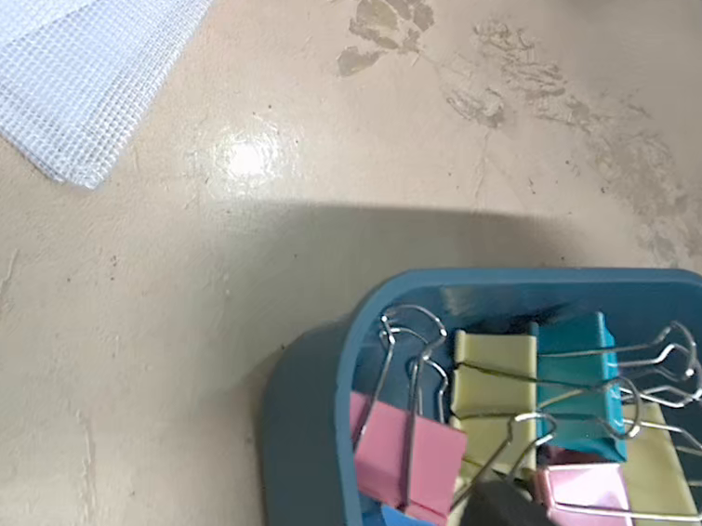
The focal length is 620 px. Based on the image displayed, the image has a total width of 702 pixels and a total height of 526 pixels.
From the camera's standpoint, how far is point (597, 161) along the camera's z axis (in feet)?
1.438

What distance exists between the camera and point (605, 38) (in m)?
0.490

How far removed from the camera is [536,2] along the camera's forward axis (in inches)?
17.70

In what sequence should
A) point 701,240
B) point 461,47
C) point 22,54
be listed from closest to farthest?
point 22,54 < point 461,47 < point 701,240

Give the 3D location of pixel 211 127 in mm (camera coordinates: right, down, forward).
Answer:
(-61, -55, 262)

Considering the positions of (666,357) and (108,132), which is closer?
(108,132)

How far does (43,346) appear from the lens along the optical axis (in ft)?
0.658

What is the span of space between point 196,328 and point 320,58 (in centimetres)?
14.8

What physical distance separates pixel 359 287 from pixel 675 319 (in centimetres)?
14.5

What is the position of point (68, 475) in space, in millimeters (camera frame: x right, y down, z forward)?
(-92, 65, 199)

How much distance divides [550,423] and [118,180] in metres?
0.196

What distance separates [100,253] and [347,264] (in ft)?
0.375

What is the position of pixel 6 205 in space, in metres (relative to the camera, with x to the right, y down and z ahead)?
(-0.122, -0.017, 0.200)

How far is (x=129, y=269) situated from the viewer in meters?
0.225

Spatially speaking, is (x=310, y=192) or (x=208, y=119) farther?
(x=310, y=192)

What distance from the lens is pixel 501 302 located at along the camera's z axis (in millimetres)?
274

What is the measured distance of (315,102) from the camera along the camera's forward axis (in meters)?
0.303

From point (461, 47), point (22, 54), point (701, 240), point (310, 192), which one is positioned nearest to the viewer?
point (22, 54)

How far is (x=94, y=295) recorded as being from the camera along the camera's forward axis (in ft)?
0.705

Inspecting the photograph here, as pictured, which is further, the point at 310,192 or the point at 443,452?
the point at 310,192

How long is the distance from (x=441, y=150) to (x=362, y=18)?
7.8 cm

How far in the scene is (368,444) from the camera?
0.244m

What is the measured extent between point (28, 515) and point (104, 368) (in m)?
0.048
